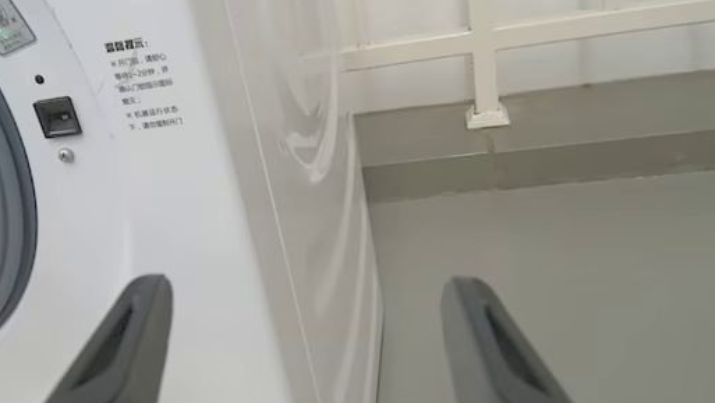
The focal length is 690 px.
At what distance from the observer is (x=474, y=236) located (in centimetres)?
105.8

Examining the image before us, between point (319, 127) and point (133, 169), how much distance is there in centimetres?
24.1

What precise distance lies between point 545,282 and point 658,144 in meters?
0.38

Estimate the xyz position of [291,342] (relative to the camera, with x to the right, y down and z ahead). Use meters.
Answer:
(-0.042, 0.088, 0.421)

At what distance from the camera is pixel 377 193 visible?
1.20 meters

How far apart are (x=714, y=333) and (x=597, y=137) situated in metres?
0.44

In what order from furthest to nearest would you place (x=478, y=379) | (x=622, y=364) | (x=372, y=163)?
(x=372, y=163) > (x=622, y=364) > (x=478, y=379)

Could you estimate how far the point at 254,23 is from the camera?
0.40 meters

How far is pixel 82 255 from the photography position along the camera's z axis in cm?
40.1

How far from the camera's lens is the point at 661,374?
2.504ft

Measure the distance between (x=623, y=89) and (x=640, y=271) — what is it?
0.49m

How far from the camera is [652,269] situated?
932 mm

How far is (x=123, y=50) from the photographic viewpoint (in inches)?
12.50

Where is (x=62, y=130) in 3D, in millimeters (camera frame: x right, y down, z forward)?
(-164, -39, 361)

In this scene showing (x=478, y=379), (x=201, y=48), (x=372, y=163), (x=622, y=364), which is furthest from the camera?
(x=372, y=163)

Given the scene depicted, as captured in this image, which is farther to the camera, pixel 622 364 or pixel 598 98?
pixel 598 98

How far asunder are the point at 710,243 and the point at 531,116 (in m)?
0.40

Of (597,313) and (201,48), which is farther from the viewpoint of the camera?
(597,313)

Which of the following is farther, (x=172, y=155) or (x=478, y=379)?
(x=172, y=155)

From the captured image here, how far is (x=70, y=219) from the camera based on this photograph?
39.0cm

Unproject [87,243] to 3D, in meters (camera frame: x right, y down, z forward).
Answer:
(-0.164, 0.026, 0.396)

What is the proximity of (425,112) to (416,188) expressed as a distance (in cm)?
17.6

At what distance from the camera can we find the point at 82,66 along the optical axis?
0.32 m
